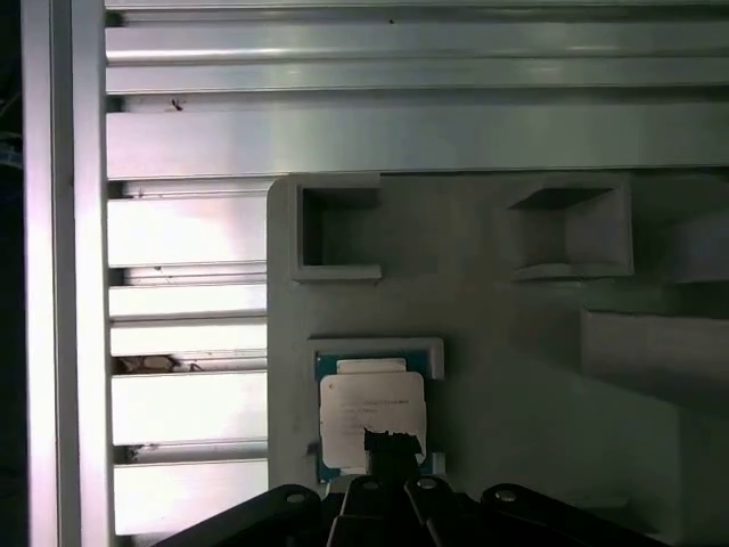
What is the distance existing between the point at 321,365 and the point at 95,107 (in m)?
0.156

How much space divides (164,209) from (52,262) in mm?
56

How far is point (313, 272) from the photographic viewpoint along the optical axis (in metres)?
0.161

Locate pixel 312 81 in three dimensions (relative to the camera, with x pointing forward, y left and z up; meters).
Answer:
(0.209, 0.023, 0.092)

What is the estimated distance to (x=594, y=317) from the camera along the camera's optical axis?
197 mm

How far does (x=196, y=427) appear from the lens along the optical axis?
0.202m

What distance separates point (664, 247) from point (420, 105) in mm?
128

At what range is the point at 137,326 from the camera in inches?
8.00

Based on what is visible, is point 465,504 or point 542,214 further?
point 542,214

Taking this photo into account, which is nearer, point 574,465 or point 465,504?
point 465,504

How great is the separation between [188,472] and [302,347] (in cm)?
7.7

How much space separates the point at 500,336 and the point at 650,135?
12.2 cm

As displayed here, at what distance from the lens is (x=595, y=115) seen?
0.697 ft

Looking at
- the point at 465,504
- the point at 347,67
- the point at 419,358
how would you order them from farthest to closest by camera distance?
the point at 347,67 > the point at 419,358 > the point at 465,504

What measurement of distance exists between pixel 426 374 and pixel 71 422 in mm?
159

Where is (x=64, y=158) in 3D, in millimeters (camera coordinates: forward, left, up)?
(205, 137, 56)

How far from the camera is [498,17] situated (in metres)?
0.214

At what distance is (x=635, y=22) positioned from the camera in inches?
8.50

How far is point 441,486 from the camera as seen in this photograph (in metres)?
0.122

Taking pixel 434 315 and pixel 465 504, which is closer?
pixel 465 504

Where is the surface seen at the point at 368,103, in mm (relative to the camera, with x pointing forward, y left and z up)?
(211, -3, 83)

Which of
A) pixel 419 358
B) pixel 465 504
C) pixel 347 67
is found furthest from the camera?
pixel 347 67

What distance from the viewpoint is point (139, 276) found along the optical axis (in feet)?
0.676
